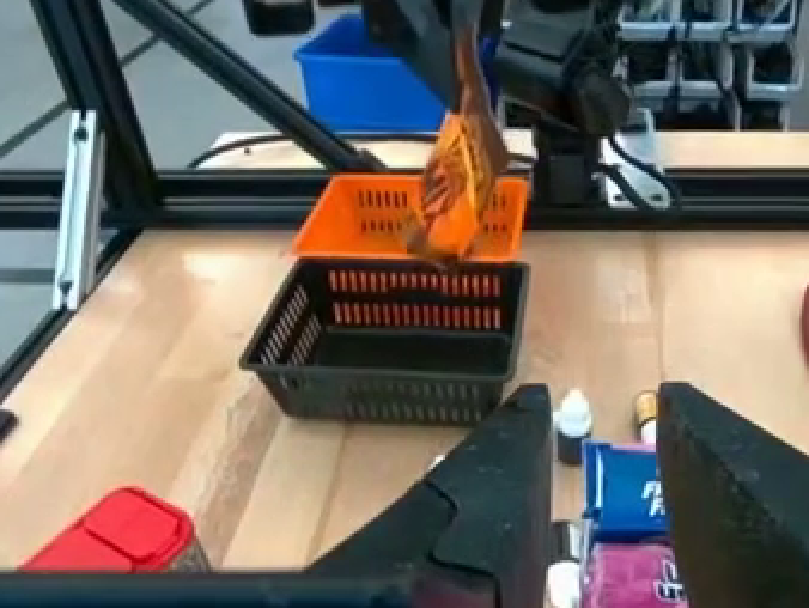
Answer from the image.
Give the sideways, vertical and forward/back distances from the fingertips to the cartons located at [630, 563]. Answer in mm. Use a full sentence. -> I can touch the cartons located at [630, 563] with my fingertips by moving 24 millimeters right, 118 millimeters down and 107 millimeters forward.
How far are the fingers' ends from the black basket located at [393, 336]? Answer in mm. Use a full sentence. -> Measured at the fingertips, my distance to the black basket located at [393, 336] is 431 millimeters.
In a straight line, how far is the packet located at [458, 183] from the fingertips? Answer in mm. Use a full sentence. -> From the fingertips, the distance to the packet located at [458, 183] comes to 264 millimeters.
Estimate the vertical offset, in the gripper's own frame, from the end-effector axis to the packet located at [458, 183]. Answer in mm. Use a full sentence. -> The gripper's vertical error to the packet located at [458, 183], expressed in its own frame, is 28 millimeters down.
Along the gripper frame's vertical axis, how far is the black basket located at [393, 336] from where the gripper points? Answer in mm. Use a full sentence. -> The up/down offset of the black basket located at [393, 336] from the tool axis, in the gripper's own frame, is 164 millimeters down.
